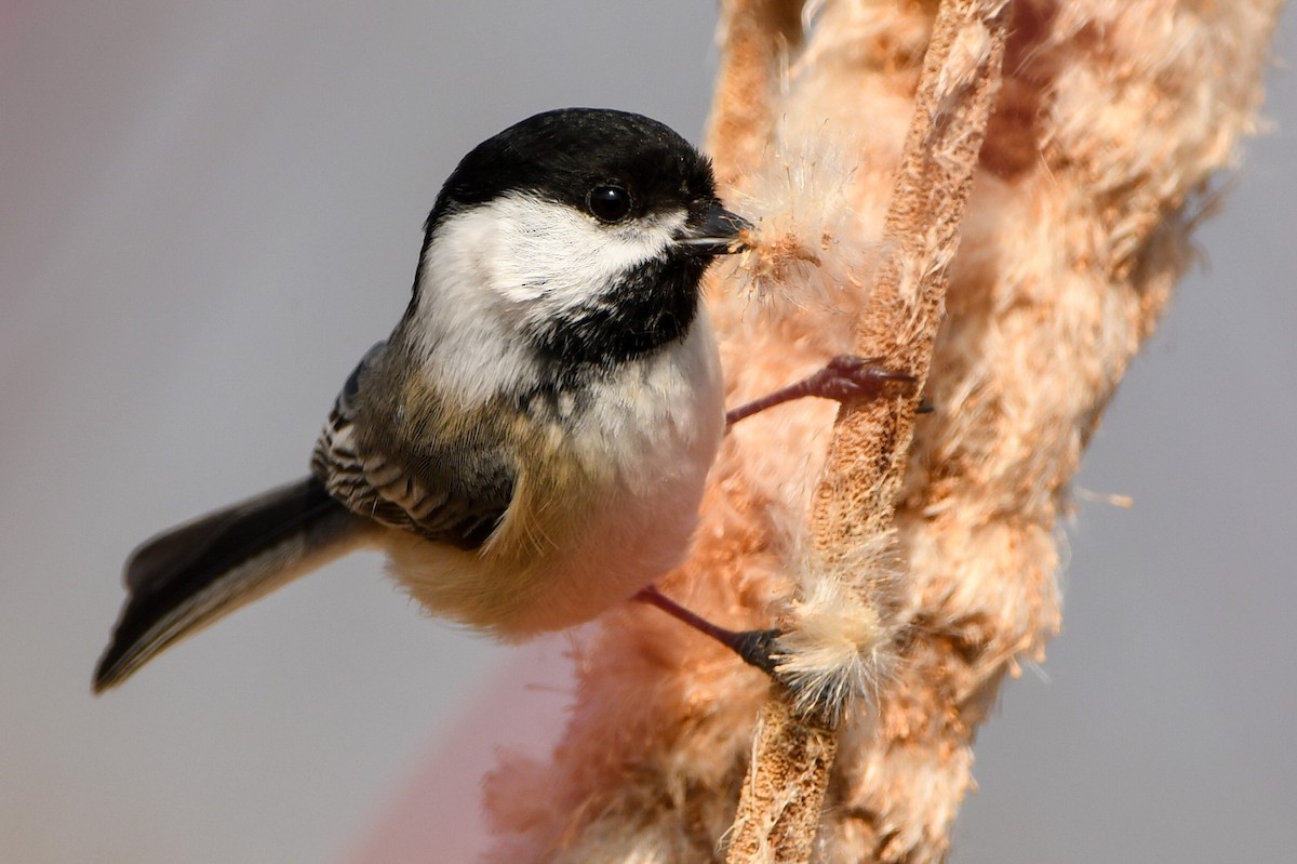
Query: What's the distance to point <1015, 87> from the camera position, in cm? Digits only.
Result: 21.3
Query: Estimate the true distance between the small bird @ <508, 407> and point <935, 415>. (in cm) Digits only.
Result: 6.1
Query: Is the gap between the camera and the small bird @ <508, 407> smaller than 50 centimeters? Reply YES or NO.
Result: YES
